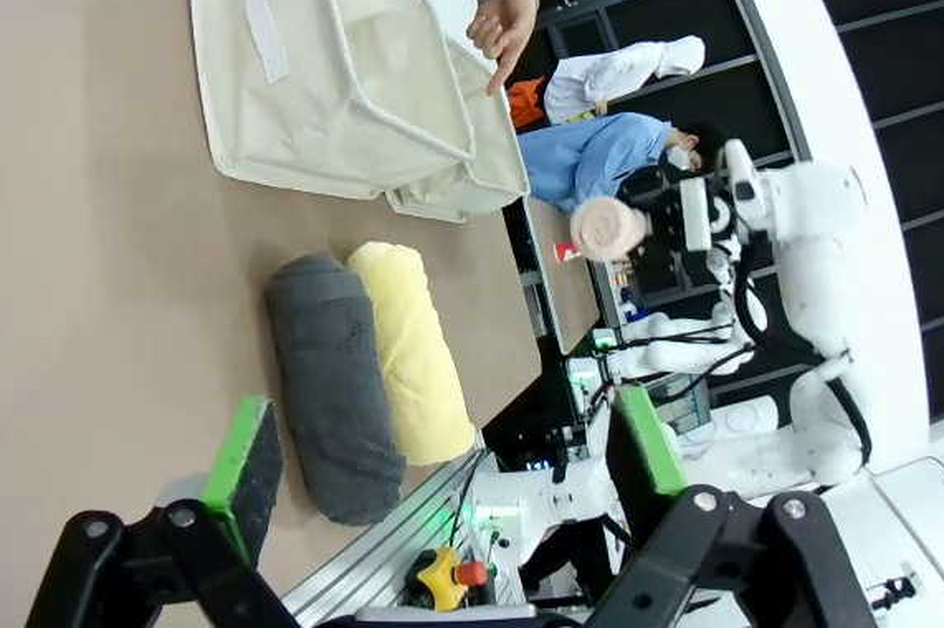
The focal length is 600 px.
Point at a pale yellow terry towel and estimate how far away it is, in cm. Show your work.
Position in the image: (433, 430)
Opposite edges: (375, 242), (442, 460)
Size in the image = sqrt((442 - 375)^2 + (460 - 242)^2) = 228 px
Real size: about 21.9 cm
Distance from the camera = focal length * real size / size in the image = 600 * 21.9 / 228 = 57.6 cm
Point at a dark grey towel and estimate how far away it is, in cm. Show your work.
Position in the image: (334, 400)
Opposite edges: (306, 256), (364, 525)
Size in the image = sqrt((364 - 306)^2 + (525 - 256)^2) = 275 px
Real size: about 20.9 cm
Distance from the camera = focal length * real size / size in the image = 600 * 20.9 / 275 = 45.6 cm
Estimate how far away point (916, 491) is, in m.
2.611
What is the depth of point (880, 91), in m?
3.196
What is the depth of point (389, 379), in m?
0.562
